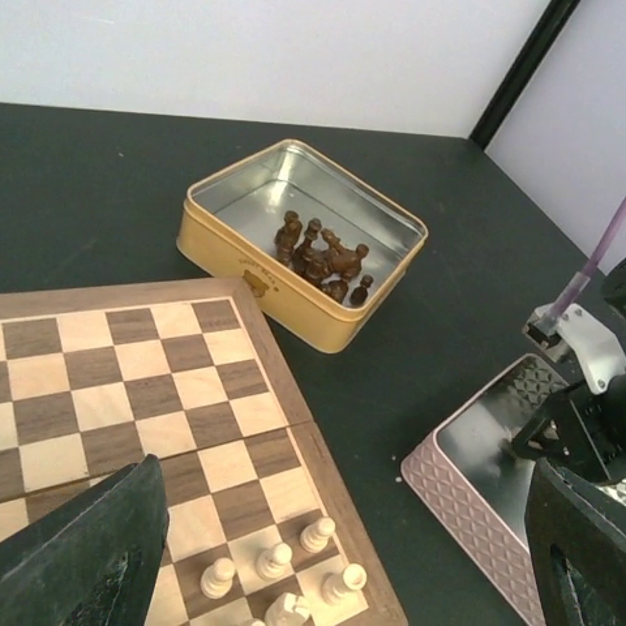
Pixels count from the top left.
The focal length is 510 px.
I can touch the pale pawn near (314, 537) with my fingertips by moving 20 millimetres to the left, 171 millimetres down and 138 millimetres forward.
The remaining forward travel before the fingers are even with the board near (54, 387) is 184 millimetres.
Compared with the fingertips, the board sits off to the side by 180 millimetres to the left.
